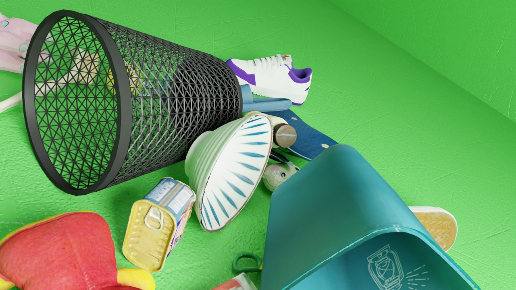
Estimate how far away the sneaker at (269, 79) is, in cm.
95.5
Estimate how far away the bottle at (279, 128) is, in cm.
69.2
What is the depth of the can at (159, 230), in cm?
43.2
